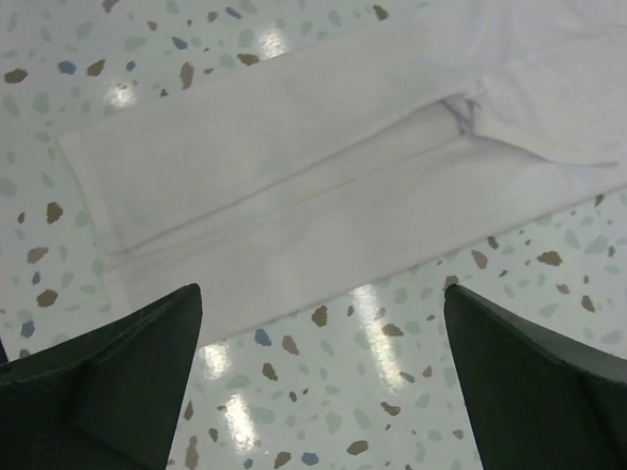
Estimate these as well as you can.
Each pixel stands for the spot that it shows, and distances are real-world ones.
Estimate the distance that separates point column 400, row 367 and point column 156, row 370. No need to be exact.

32 centimetres

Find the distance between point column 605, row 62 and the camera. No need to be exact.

41 centimetres

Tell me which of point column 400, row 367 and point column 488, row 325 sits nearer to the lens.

point column 488, row 325

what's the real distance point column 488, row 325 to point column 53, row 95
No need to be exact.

43 centimetres

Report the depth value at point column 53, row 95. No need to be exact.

39 centimetres

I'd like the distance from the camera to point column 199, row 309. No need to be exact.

15 centimetres

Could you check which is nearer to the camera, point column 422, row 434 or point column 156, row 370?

point column 156, row 370

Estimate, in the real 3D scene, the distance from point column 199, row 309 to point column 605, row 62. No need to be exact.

47 centimetres

